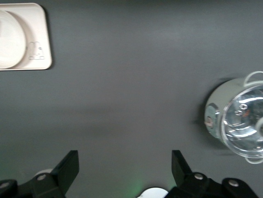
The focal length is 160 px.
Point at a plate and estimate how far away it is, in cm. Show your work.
Pixel: (9, 41)
Opposite edges: (13, 17), (13, 66)
Apparent span = 66 - 17 = 49 px
Real span ≈ 16.6 cm
Distance from the camera = focal length * real span / apparent span = 160 * 16.6 / 49 = 54.2 cm
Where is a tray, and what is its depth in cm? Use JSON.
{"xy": [39, 37], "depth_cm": 55.9}
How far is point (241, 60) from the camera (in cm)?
55.8
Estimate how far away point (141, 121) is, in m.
0.63
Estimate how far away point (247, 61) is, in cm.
55.7
